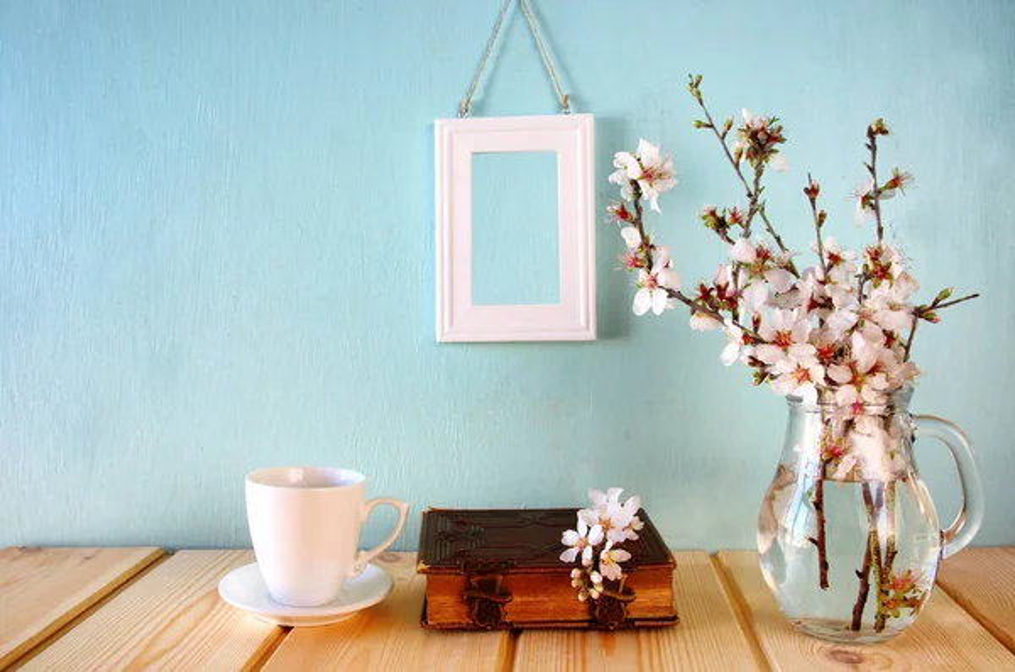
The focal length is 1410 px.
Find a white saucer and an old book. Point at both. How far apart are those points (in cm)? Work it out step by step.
White saucer: pixel (303, 616), depth: about 113.1 cm
Old book: pixel (532, 576), depth: about 113.1 cm
Gap in the image plane: about 18.6 cm
Depth gap = 113.1 - 113.1 = 0.0 cm
Straight-line distance = sqrt(gap in the image plane^2 + depth gap^2) = sqrt(18.6^2 + 0.0^2) = 18.6 cm
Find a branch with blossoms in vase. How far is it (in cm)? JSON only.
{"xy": [797, 320], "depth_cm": 107.2}
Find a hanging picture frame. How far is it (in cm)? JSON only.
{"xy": [567, 229], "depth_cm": 134.3}
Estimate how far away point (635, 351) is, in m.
1.360
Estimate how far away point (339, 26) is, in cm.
137.2
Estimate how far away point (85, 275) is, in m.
1.385
